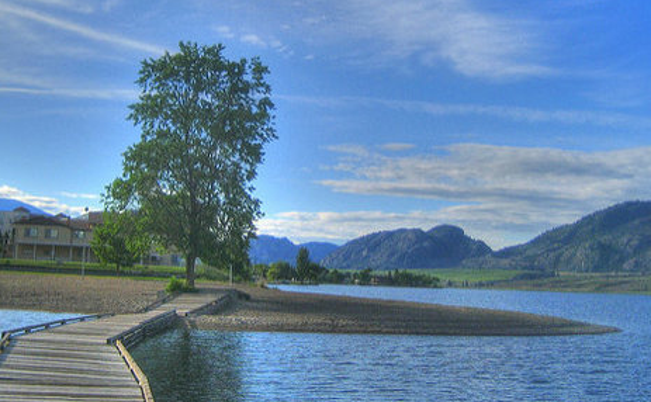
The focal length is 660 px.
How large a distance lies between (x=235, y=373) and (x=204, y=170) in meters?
38.6

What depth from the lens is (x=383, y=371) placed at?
28.3 meters

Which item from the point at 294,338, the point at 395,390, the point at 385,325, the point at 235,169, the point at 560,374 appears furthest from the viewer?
the point at 235,169

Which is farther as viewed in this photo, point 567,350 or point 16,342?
point 567,350

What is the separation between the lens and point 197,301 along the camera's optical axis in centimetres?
5600

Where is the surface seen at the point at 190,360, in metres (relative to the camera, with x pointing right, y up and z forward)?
(-6.11, -7.22, 29.27)

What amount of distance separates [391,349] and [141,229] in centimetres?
3187

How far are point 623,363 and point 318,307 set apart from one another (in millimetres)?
35297

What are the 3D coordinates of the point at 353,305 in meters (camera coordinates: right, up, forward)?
(3.28, -12.28, 76.87)

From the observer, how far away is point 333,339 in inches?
1625

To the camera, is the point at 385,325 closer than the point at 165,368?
No

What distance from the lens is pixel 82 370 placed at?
1976cm

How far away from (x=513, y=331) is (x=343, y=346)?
70.7 feet

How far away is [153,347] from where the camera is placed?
32.4 meters

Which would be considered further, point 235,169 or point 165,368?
point 235,169

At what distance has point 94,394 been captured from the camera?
16405 millimetres

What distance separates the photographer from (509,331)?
5352cm

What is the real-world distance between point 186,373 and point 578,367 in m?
20.0

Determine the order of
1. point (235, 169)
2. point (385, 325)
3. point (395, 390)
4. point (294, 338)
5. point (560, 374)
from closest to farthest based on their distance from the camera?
point (395, 390) → point (560, 374) → point (294, 338) → point (385, 325) → point (235, 169)

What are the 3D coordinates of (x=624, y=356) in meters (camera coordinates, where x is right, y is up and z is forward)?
(18.72, -9.75, 41.74)

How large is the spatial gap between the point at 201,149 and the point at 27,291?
20.3m

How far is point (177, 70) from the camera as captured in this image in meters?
62.1

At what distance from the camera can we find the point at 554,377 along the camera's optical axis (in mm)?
29510
